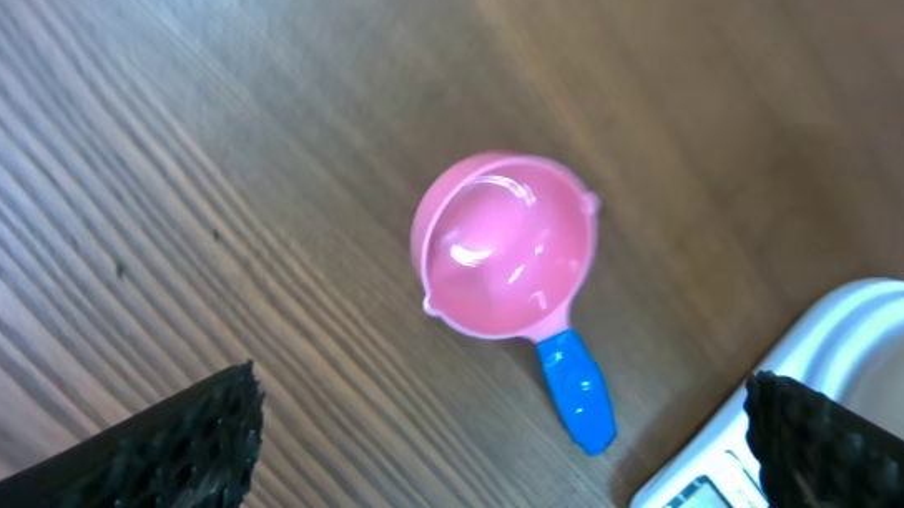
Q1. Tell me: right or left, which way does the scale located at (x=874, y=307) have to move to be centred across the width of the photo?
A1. left

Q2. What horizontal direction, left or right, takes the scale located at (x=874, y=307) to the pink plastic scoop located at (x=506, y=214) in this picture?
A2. left

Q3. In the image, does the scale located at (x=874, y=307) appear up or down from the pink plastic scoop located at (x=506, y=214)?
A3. down

